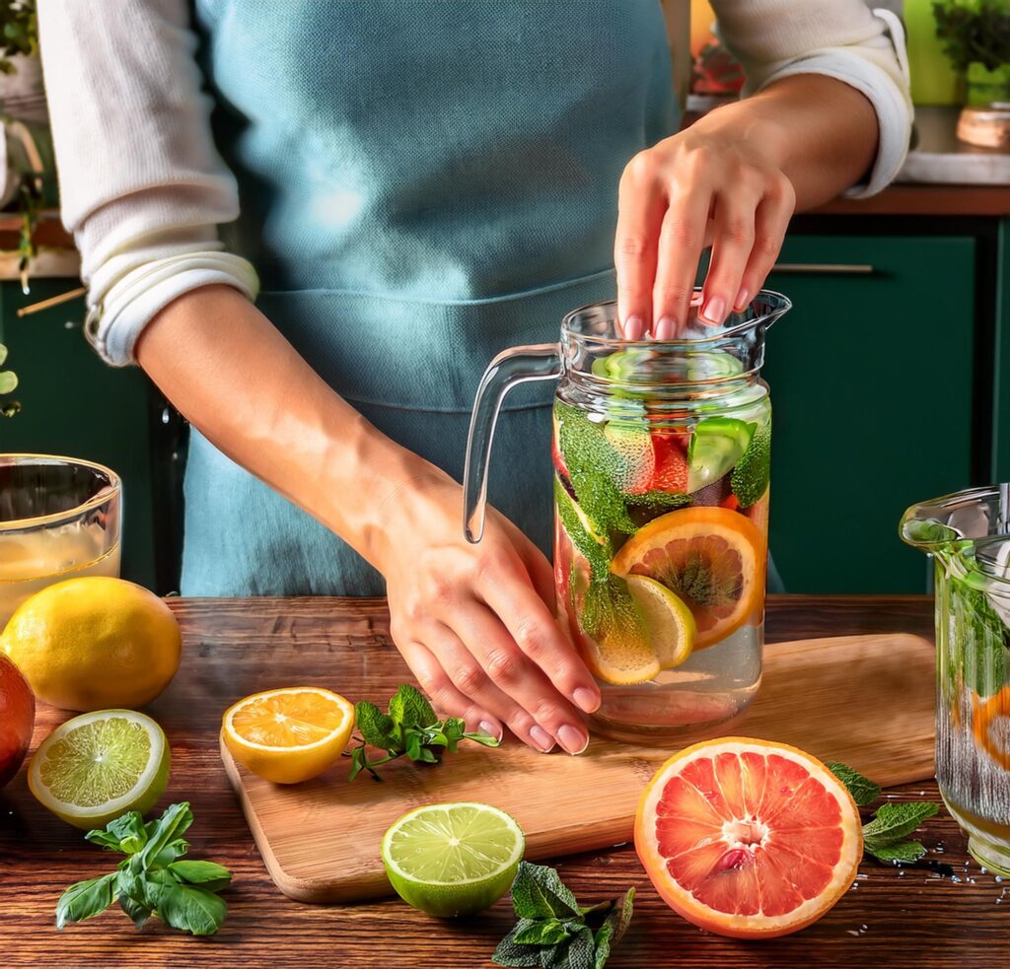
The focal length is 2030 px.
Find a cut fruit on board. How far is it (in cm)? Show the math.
Position in the image: (749, 836)
Edge pixels: (637, 813), (859, 858)
Apparent span = sqrt((859 - 637)^2 + (858 - 813)^2) = 227 px
True span: about 9.9 cm
Depth = focal length * true span / apparent span = 2030 * 9.9 / 227 = 88.5 cm
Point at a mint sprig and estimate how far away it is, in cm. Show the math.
Position in the image: (152, 876)
Edge pixels: (71, 886), (230, 878)
Apparent span = sqrt((230 - 71)^2 + (886 - 878)^2) = 159 px
True span: about 6.9 cm
Depth = focal length * true span / apparent span = 2030 * 6.9 / 159 = 88.1 cm
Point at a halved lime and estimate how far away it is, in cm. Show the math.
Position in the image: (453, 857)
Edge pixels: (385, 865), (524, 848)
Apparent span = sqrt((524 - 385)^2 + (865 - 848)^2) = 140 px
True span: about 6.2 cm
Depth = focal length * true span / apparent span = 2030 * 6.2 / 140 = 89.9 cm
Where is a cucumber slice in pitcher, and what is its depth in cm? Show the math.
Position in the image: (716, 449)
Edge pixels: (687, 491), (740, 420)
Apparent span = sqrt((740 - 687)^2 + (491 - 420)^2) = 89 px
True span: about 4.1 cm
Depth = focal length * true span / apparent span = 2030 * 4.1 / 89 = 93.5 cm
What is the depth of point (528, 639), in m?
1.013
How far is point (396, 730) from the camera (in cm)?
101.0
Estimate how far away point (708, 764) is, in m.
0.923
